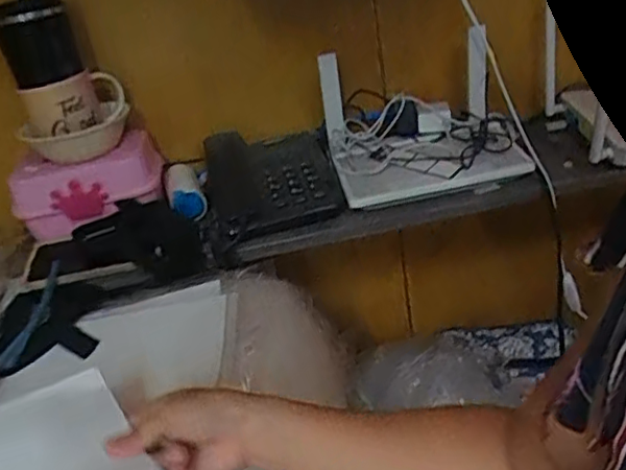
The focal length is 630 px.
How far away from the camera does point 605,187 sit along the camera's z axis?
29.94 inches

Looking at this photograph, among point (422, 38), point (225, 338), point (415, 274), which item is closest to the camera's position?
point (225, 338)

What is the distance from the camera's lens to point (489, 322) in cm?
105.5

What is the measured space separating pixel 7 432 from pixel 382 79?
65.0 cm

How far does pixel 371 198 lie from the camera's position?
29.03 inches

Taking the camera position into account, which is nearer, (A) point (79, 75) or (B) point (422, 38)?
(A) point (79, 75)

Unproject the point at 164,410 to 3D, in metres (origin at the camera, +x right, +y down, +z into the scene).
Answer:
(-0.102, 0.121, 0.433)

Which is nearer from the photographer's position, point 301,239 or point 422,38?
point 301,239

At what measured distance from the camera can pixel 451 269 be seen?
0.996 meters

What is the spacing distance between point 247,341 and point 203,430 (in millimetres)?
168

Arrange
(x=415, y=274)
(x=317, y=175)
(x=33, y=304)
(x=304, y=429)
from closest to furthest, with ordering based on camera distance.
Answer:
(x=304, y=429) → (x=33, y=304) → (x=317, y=175) → (x=415, y=274)

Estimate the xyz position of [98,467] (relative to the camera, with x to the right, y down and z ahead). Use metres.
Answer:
(-0.145, 0.157, 0.424)

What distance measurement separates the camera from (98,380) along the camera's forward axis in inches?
19.13

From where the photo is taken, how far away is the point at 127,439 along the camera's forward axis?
43.8cm

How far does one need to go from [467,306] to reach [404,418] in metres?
0.629

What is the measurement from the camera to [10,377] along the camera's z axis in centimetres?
62.6

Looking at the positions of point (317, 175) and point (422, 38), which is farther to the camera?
point (422, 38)

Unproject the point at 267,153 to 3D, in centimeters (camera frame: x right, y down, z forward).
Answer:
(-6.0, -10.9, 83.5)

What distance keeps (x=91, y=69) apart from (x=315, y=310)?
420 millimetres

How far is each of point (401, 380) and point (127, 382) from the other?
1.134ft

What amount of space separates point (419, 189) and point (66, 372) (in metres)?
0.437

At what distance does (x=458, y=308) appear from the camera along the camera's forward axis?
3.410ft

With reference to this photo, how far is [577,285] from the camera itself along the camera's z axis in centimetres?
80.0
